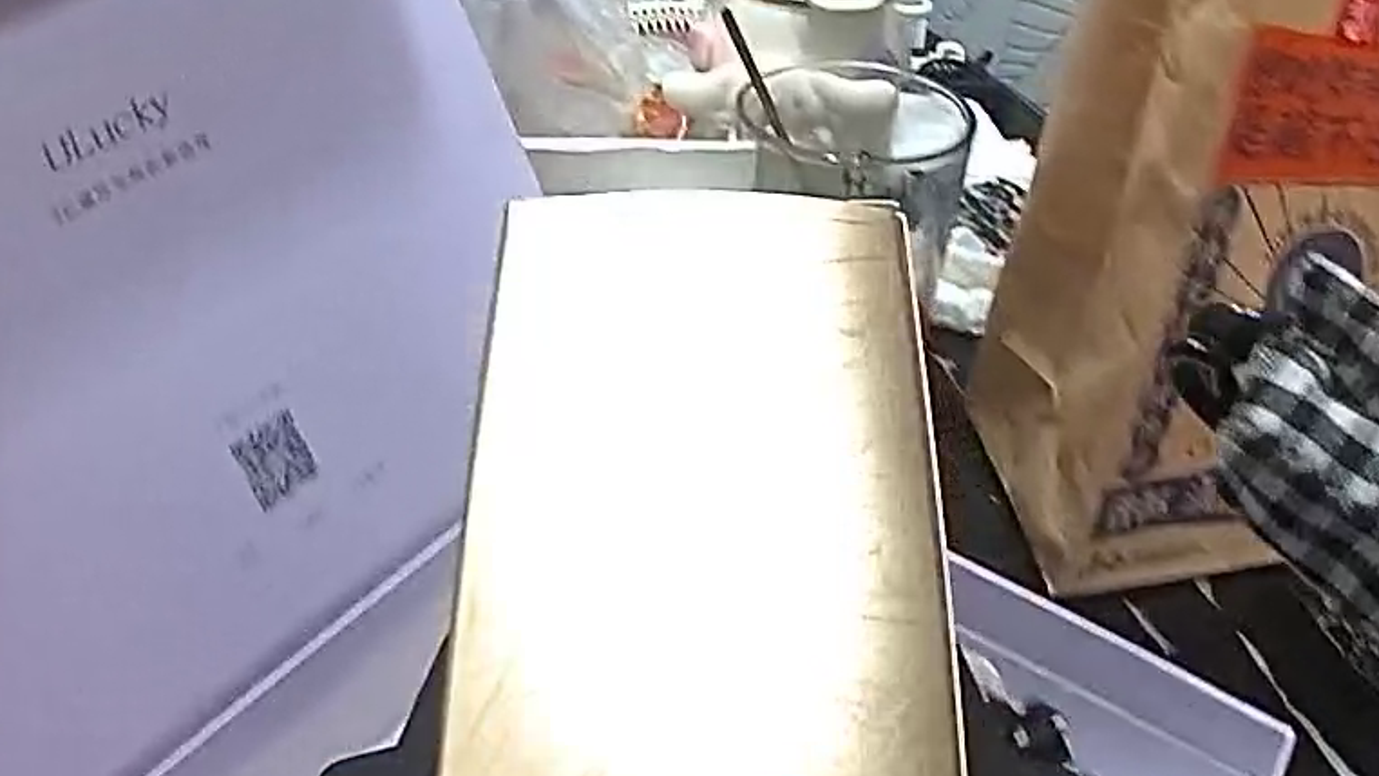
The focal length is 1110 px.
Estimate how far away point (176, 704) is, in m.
0.238
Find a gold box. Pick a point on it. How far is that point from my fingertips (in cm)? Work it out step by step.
Where the fingertips would meet: pixel (687, 666), depth ≈ 13.1 cm
Gold box: pixel (706, 693), depth ≈ 9.0 cm
Ahead = object depth - fingertip depth = 9.0 - 13.1 = -4.1 cm
Right of the fingertips ≈ 0.2 cm
Down from the fingertips ≈ -0.8 cm
Straight-line distance = √(ahead² + right² + down²) = √((-4.1)² + 0.2² + (-0.8)²) = 4.2 cm
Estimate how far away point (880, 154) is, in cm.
45.0
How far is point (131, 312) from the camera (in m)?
0.234
